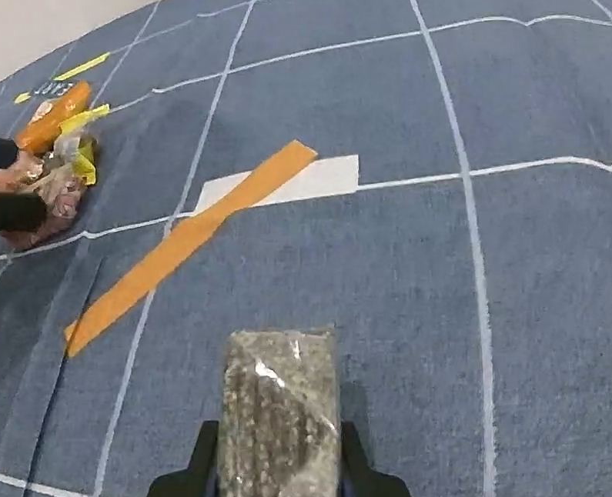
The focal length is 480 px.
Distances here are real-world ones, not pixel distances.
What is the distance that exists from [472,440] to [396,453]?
2.1 centimetres

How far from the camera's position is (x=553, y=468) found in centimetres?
10.3

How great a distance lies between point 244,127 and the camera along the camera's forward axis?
240 mm

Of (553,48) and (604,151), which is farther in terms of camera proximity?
(553,48)

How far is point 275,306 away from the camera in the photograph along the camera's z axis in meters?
0.164

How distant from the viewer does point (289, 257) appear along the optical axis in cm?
17.6

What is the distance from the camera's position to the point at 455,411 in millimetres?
122

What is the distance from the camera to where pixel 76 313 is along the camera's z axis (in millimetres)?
194

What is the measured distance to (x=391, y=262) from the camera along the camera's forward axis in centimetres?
16.0

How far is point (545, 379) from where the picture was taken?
11.9 cm

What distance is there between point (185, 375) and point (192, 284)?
3.9cm

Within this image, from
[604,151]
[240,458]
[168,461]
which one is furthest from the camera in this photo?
[604,151]

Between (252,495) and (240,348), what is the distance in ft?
0.113

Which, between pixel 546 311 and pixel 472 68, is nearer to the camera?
pixel 546 311

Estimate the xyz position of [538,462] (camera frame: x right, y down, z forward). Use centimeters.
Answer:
(6.3, 5.4, 10.5)

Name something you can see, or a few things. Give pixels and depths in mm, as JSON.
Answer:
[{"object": "dark snack pack", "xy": [278, 455], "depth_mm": 91}]

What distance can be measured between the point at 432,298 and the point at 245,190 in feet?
0.323

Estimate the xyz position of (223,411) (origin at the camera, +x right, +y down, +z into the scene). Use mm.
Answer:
(-18, 36, 100)
